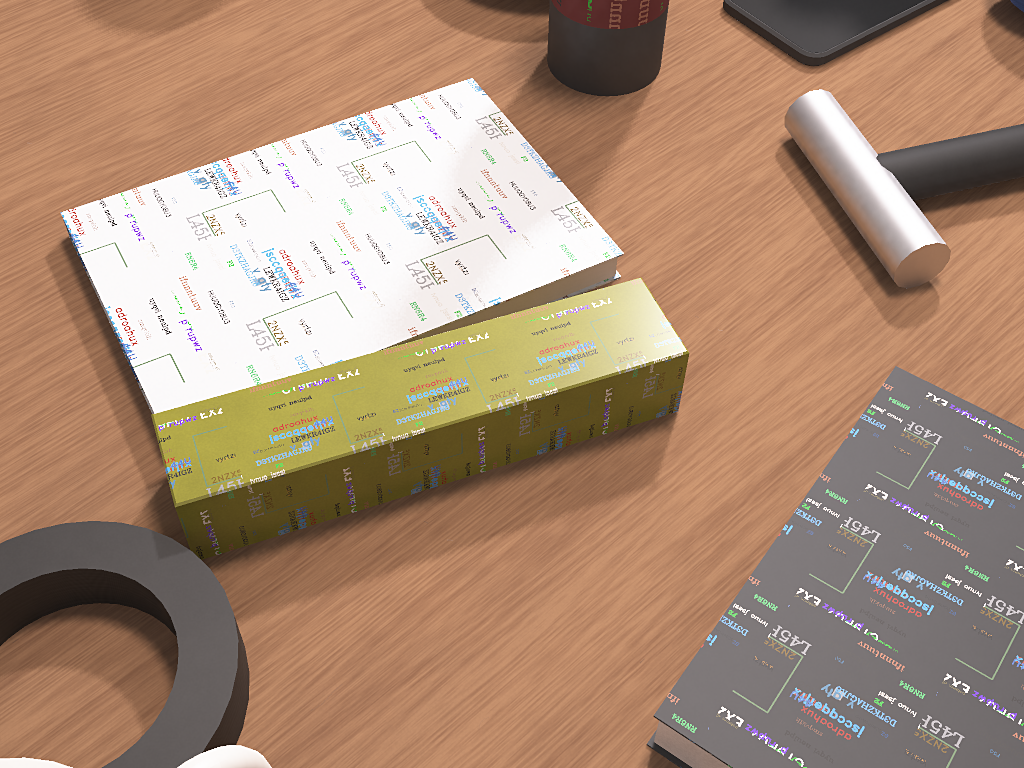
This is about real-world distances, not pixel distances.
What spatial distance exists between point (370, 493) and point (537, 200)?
169 millimetres

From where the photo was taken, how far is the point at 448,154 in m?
0.569

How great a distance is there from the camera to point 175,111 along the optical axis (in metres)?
0.610

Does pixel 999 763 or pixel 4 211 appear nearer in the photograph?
pixel 999 763

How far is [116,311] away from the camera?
50.3 cm

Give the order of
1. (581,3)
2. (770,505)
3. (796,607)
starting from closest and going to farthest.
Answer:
1. (796,607)
2. (770,505)
3. (581,3)

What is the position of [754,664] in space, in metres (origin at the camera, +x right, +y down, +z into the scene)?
(0.079, 0.092, 0.397)

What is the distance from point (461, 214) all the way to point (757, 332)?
0.140m

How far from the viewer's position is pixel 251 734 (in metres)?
0.404

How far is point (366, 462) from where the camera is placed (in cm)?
43.9

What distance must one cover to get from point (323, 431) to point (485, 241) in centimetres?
13.6

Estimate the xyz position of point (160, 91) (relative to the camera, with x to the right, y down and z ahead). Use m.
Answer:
(-0.179, -0.149, 0.620)

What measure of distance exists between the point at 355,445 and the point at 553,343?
0.285ft

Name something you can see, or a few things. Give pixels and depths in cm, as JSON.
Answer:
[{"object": "hammer", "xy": [898, 180], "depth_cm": 55.3}, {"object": "box", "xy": [417, 415], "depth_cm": 44.3}]

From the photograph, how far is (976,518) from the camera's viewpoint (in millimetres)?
434

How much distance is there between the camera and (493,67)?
63.7 centimetres

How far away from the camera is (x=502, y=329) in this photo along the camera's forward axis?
470 millimetres

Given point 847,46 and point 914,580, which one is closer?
point 914,580
